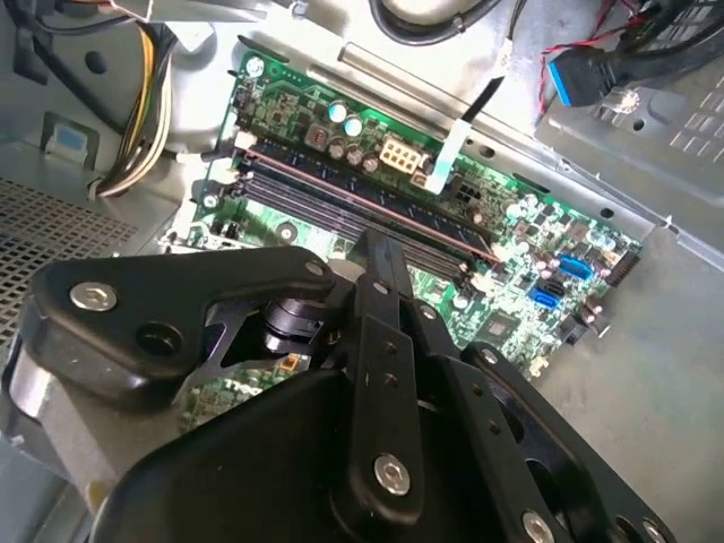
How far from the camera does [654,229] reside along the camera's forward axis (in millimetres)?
263

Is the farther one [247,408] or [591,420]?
[591,420]

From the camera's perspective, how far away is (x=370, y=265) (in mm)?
140

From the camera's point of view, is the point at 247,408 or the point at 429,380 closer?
the point at 247,408

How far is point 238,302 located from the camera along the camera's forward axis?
91 mm

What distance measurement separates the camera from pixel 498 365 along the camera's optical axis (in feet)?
0.371

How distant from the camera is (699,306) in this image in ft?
0.729

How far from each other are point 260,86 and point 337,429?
0.185m

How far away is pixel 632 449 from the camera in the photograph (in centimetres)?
22.9

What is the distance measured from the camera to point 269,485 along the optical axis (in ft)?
0.199

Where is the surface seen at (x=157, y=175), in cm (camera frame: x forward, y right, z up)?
(24.1, -11.0, 5.1)

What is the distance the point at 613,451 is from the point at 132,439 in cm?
25.4

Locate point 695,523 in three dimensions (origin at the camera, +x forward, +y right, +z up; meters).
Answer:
(0.191, 0.144, -0.109)

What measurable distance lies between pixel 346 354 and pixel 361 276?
3.4cm

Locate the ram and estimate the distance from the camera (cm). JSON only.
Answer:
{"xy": [386, 209], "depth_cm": 21.5}

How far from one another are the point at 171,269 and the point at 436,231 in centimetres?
16.0

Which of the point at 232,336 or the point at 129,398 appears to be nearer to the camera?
the point at 129,398

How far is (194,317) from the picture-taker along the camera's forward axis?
7.6 centimetres
